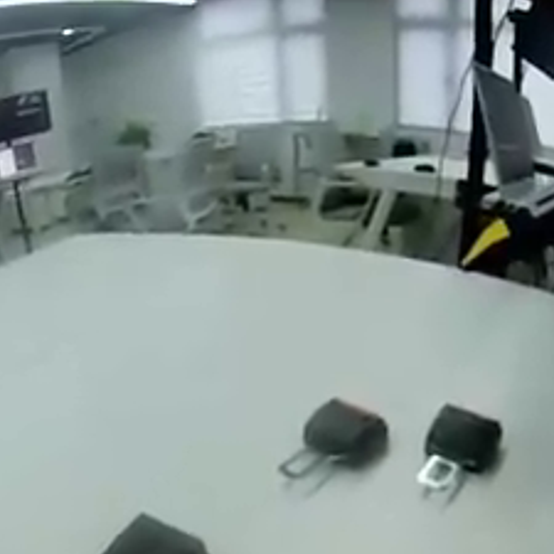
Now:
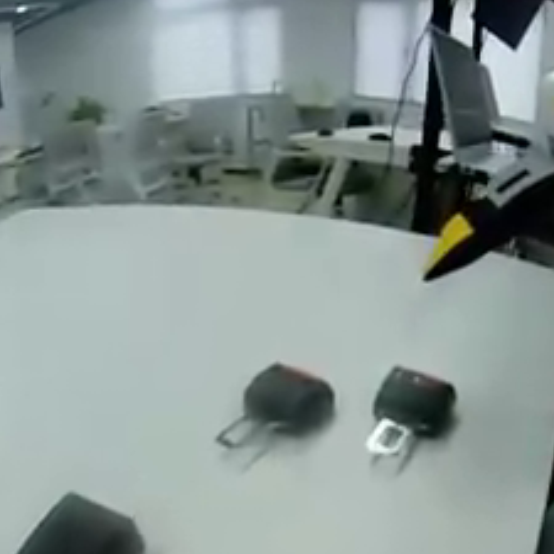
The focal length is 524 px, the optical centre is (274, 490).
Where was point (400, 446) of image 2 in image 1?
[449, 481]
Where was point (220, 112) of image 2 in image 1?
[267, 139]
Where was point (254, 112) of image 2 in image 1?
[300, 139]
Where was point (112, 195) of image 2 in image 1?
[161, 221]
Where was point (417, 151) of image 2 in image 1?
[463, 186]
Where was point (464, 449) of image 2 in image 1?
[508, 484]
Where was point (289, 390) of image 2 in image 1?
[347, 425]
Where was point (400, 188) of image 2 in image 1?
[446, 220]
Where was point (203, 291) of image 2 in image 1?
[260, 324]
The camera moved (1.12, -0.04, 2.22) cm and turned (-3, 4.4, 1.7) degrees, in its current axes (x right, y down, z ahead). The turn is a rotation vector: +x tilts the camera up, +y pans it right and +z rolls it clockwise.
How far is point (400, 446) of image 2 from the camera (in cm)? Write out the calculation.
Same point in image 1: (449, 481)
Lens distortion: too large to triangulate
Estimated depth ~ 33.6 cm
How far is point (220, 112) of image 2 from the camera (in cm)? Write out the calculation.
Same point in image 1: (267, 139)
Lens distortion: too large to triangulate
Estimated depth ~ 357.1 cm
